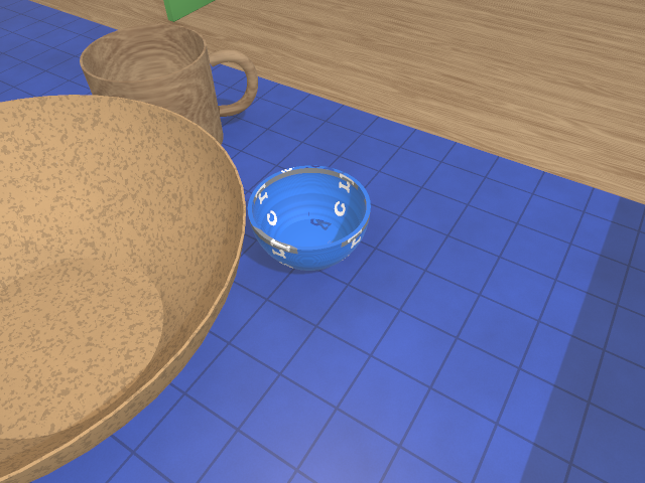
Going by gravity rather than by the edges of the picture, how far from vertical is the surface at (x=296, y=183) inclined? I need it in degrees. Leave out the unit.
11
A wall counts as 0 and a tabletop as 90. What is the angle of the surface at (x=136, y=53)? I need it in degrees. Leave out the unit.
0
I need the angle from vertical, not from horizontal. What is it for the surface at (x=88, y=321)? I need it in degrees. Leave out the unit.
90
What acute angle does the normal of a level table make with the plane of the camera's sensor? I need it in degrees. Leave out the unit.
47
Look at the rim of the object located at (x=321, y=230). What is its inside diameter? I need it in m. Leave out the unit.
0.077
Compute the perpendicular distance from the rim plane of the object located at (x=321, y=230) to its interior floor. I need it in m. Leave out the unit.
0.038
